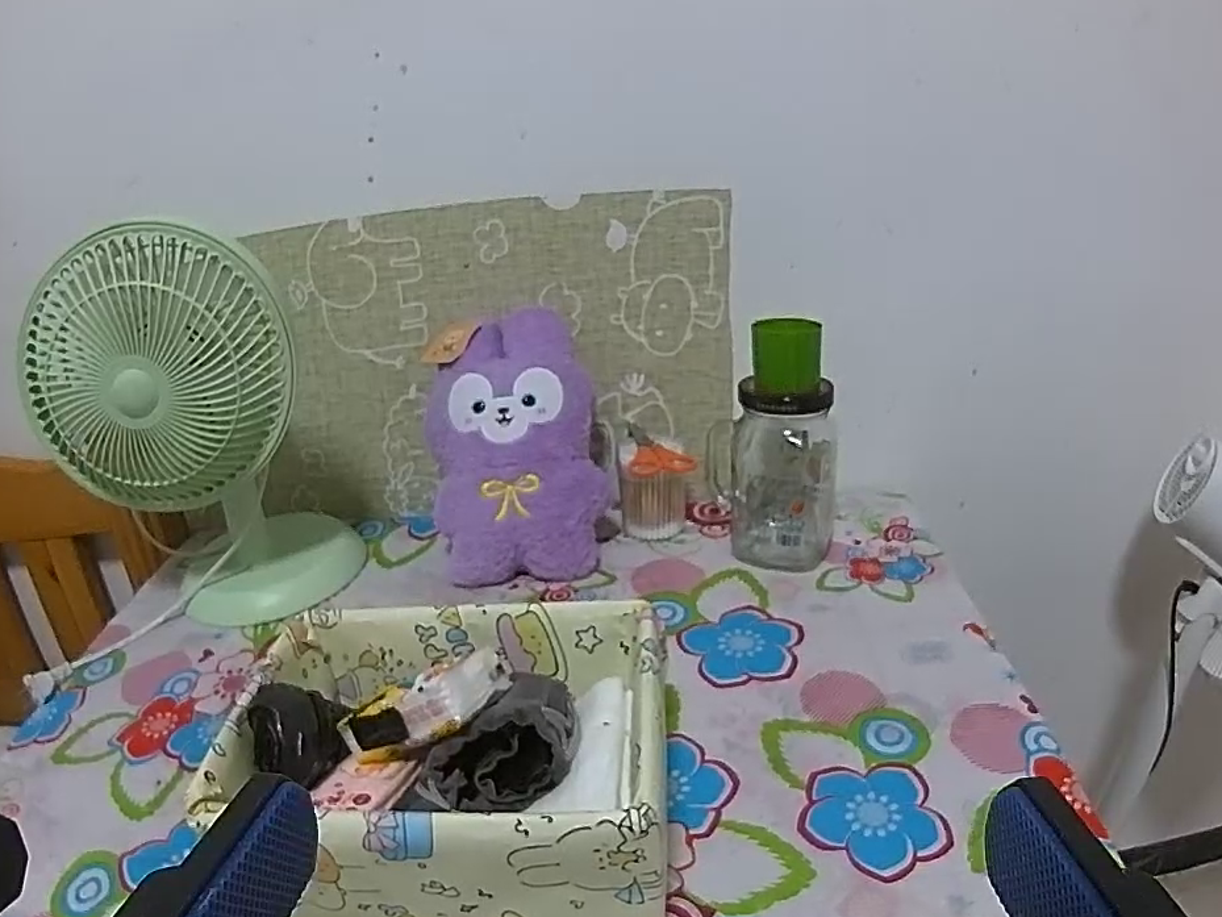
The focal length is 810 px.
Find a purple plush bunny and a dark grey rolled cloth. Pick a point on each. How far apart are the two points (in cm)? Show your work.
Purple plush bunny: at (513, 453), depth ≈ 60.3 cm
Dark grey rolled cloth: at (503, 749), depth ≈ 36.1 cm
Gap across the image ≈ 16.9 cm
Depth gap = 60.3 - 36.1 = 24.2 cm
Straight-line distance = √(gap across the image² + depth gap²) = √(16.9² + 24.2²) = 29.5 cm
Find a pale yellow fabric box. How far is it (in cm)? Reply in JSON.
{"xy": [496, 900], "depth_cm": 29.6}
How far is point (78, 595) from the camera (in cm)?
74.4
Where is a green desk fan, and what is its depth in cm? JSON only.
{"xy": [163, 401], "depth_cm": 46.1}
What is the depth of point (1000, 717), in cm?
45.4
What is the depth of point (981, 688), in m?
0.481
